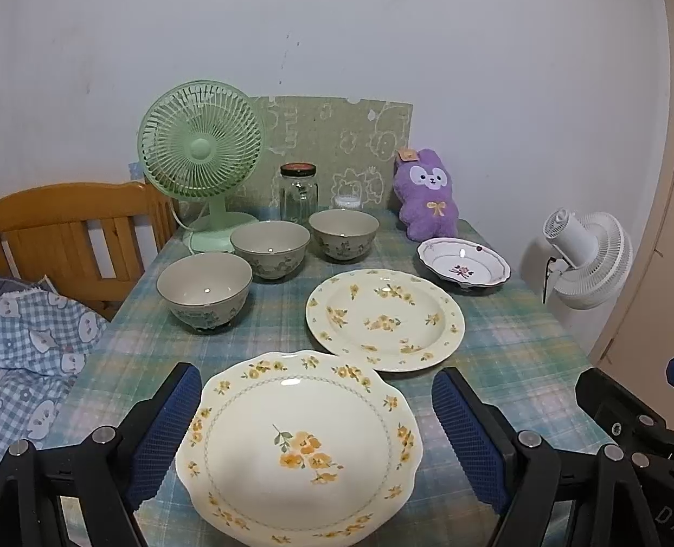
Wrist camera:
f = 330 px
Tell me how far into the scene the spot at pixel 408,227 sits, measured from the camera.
71.3 cm, roughly.

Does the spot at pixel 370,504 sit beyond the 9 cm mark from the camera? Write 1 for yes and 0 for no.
1

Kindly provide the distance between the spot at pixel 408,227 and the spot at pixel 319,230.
roughly 24.9 cm

